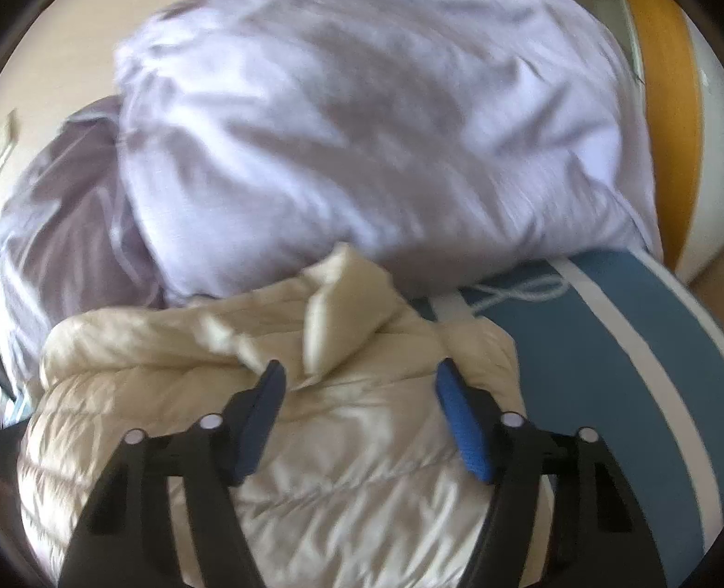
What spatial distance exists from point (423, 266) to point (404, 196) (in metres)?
0.05

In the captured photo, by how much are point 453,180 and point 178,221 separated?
0.20m

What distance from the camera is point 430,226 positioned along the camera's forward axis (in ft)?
0.57

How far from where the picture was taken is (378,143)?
163mm

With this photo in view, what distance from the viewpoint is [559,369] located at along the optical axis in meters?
0.15

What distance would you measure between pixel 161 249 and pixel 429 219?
0.21m

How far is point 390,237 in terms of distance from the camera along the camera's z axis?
0.17 metres

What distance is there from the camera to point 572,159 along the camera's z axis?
181mm

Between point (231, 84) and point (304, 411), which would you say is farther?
point (231, 84)

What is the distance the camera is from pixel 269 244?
178 mm

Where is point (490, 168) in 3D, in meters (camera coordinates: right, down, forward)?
(0.097, -0.095, 0.184)

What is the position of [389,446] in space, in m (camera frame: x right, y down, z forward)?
(0.010, 0.057, 0.096)

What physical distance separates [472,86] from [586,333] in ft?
0.65

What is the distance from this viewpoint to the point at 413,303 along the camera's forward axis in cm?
22.6

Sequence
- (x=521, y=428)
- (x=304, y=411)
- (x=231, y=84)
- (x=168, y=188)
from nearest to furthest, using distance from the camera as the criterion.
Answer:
(x=521, y=428)
(x=304, y=411)
(x=231, y=84)
(x=168, y=188)

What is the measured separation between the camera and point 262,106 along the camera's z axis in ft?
0.47

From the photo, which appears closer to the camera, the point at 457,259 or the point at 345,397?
the point at 345,397
